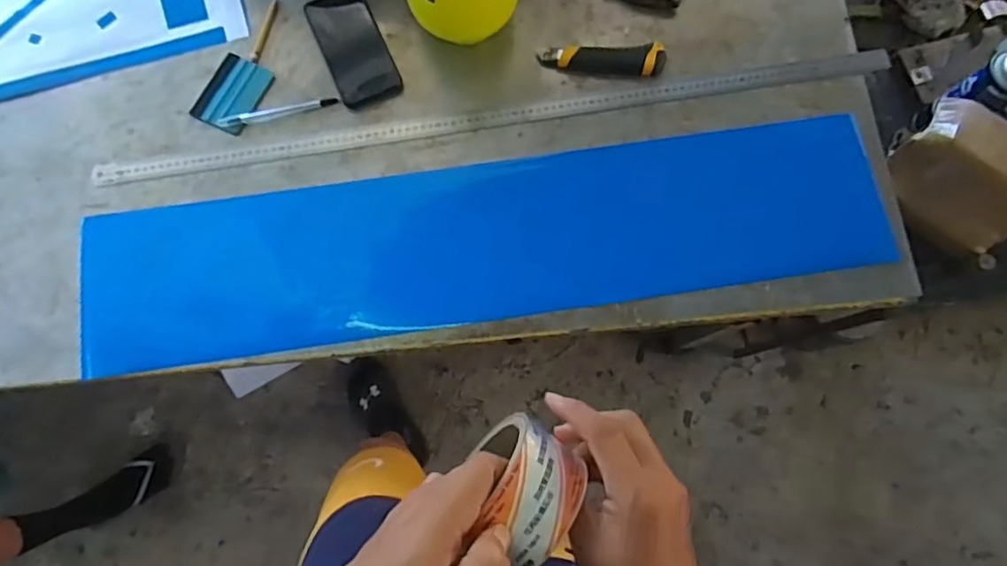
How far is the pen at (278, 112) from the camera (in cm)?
77.1
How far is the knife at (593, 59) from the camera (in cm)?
77.7
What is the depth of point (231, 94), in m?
0.773
